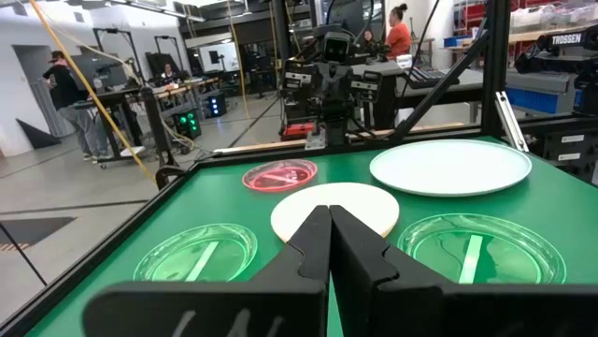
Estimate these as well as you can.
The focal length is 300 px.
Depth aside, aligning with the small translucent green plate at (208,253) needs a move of 14.3 centimeters left and 19.9 centimeters down.
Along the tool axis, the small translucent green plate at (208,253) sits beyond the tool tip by 26.8 centimeters.
